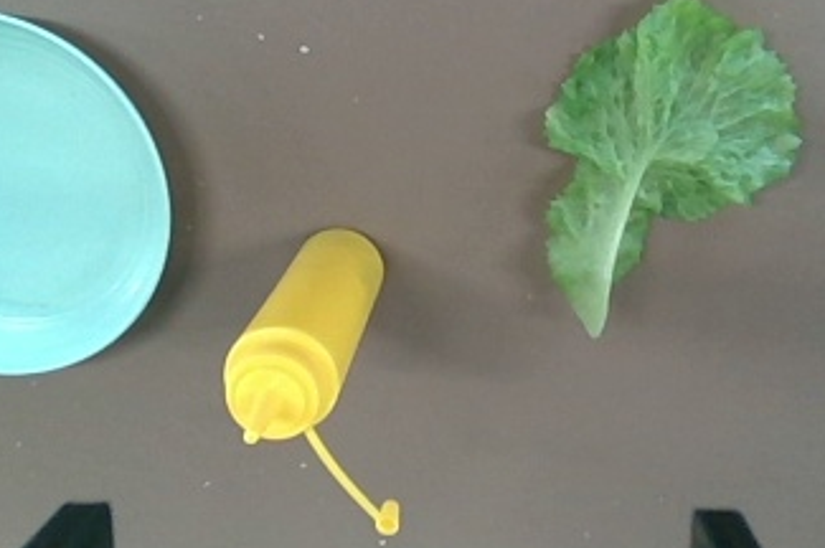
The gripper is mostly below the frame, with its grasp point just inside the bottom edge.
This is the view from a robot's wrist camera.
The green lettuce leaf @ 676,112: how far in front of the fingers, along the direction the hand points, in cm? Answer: 32.5 centimeters.
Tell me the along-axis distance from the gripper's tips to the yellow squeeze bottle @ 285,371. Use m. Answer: 0.221 meters.
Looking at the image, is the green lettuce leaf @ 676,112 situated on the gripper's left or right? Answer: Right.
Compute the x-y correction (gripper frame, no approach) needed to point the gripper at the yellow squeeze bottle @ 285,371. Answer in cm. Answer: Left: 6.2 centimeters, then down: 4.4 centimeters.
